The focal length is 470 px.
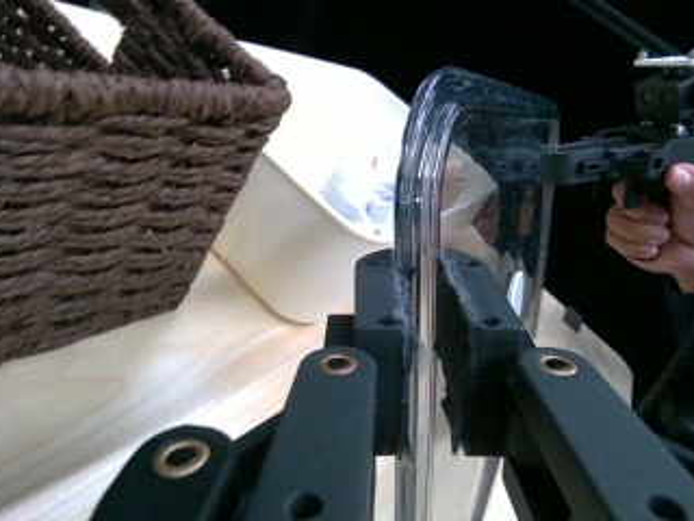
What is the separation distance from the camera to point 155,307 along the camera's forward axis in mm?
220

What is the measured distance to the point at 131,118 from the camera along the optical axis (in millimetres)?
133

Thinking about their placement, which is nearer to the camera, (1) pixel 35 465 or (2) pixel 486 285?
(2) pixel 486 285

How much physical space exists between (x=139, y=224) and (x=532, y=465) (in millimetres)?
153

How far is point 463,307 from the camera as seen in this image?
0.275 feet

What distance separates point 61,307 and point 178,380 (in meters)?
0.06

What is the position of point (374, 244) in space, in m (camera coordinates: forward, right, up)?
(0.233, 0.014, 0.008)

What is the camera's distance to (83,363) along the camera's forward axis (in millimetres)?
193

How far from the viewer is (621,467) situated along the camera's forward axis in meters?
0.05

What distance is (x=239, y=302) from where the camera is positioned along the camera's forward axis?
0.26 meters

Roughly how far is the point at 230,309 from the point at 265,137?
0.11 m

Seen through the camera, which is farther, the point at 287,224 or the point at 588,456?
the point at 287,224

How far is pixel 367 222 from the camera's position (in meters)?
0.30

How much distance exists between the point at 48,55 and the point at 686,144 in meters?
0.41

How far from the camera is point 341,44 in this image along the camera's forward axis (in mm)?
1407

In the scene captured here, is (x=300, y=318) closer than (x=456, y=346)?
No

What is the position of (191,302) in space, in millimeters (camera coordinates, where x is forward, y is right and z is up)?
(245, -79, -22)
